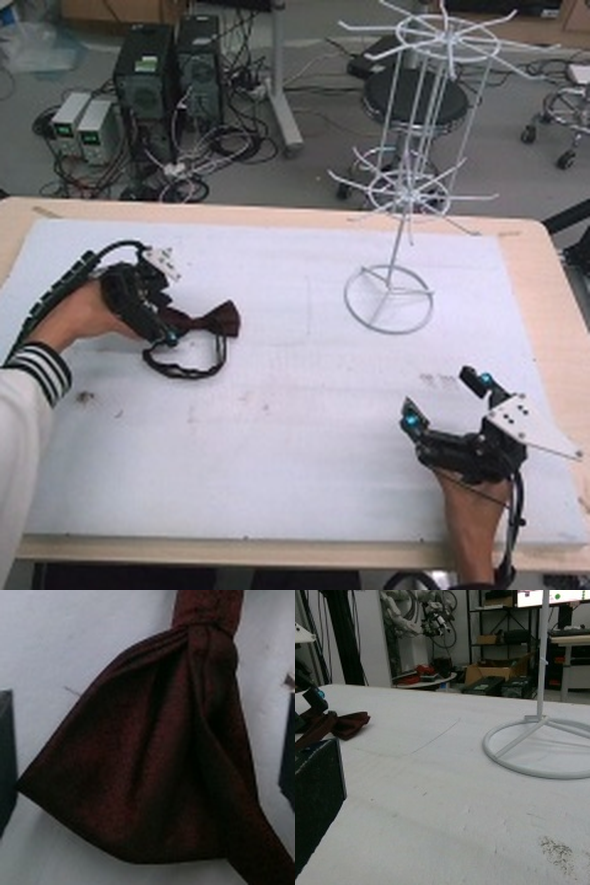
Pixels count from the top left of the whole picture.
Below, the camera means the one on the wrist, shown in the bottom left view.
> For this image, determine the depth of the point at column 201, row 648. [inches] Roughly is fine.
4
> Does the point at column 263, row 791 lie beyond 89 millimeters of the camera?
Yes.
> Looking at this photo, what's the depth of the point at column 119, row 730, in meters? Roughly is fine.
0.10
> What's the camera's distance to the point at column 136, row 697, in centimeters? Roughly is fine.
10
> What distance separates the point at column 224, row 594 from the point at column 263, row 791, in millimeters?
51
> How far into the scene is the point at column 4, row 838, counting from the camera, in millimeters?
115
